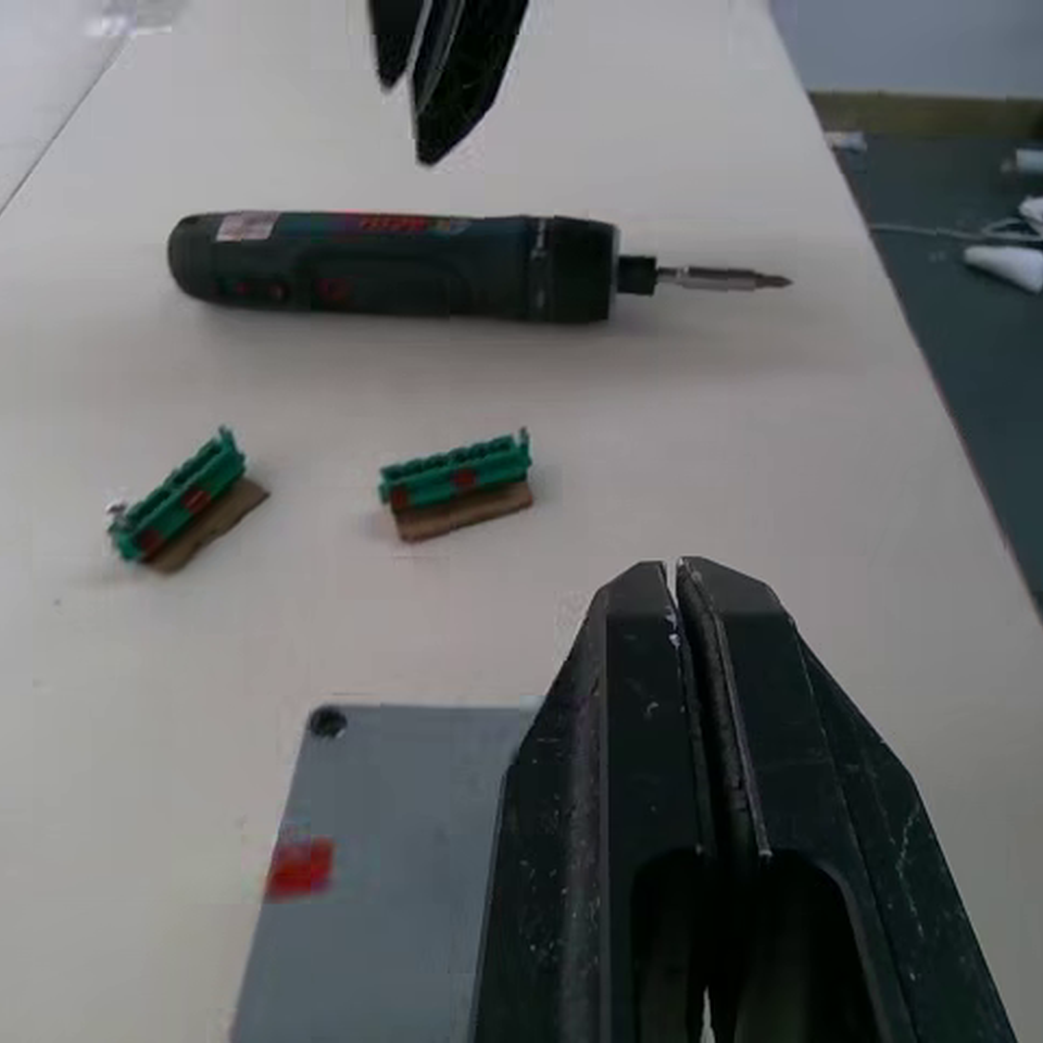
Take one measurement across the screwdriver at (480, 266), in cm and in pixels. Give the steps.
Real size: about 23.1 cm
Edge pixels: (168, 253), (788, 280)
Apparent size = sqrt((788 - 168)^2 + (280 - 253)^2) = 621 px
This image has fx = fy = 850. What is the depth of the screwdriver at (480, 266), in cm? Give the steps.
Distance = focal length * real size / apparent size = 850 * 23.1 / 621 = 31.6 cm
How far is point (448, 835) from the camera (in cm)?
14.8
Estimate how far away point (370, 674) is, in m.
0.224
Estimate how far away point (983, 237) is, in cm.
145.6
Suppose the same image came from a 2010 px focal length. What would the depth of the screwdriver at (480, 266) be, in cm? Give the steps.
Distance = focal length * real size / apparent size = 2010 * 23.1 / 621 = 74.8 cm
